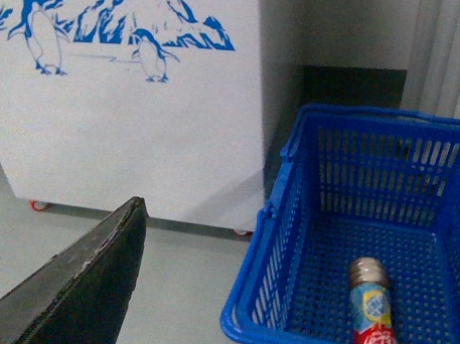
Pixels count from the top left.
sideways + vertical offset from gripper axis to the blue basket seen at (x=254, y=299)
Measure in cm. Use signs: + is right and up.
[-2.9, -29.8]
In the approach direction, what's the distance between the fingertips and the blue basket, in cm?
19.3
